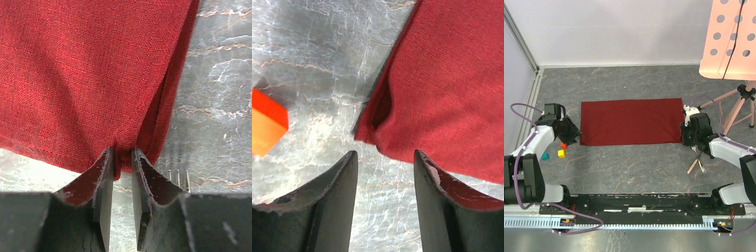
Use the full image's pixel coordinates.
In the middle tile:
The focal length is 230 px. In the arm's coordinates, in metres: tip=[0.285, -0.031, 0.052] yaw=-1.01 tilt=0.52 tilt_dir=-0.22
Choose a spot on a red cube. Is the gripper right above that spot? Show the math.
Red cube: pixel (255, 123)
Going straight down, the gripper lands at: (367, 128)
Offset right in the image ≈ -0.070 m
Offset up in the image ≈ 0.031 m
Image right, in the arm's axes = (cos(yaw), sin(yaw)) = (cos(-1.01), sin(-1.01)) = (0.532, -0.847)
Image up, in the arm's axes = (-sin(yaw), cos(yaw)) = (0.847, 0.532)
Move = offset right · image right + offset up · image up = -0.070 · (0.532, -0.847) + 0.031 · (0.847, 0.532) = (-0.011, 0.076) m
Target = tip + move = (0.285, -0.031) + (-0.011, 0.076) = (0.274, 0.045) m
Distance to move = √((-0.011)² + 0.076²) = 0.077 m
Lined up (within 0.02 m)? 0.077 ≥ 0.02, so no
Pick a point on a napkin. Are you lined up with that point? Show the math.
Napkin: pixel (503, 89)
Going straight down, the gripper lands at: (367, 128)
Offset right in the image ≈ 0.138 m
Offset up in the image ≈ 0.013 m
Image right, in the arm's axes = (cos(yaw), sin(yaw)) = (cos(-1.01), sin(-1.01)) = (0.532, -0.847)
Image up, in the arm's axes = (-sin(yaw), cos(yaw)) = (0.847, 0.532)
Move = offset right · image right + offset up · image up = 0.138 · (0.532, -0.847) + 0.013 · (0.847, 0.532) = (0.084, -0.110) m
Target = tip + move = (0.285, -0.031) + (0.084, -0.110) = (0.369, -0.141) m
Distance to move = √(0.084² + (-0.110)²) = 0.138 m
Lined up (within 0.02 m)? 0.138 ≥ 0.02, so no
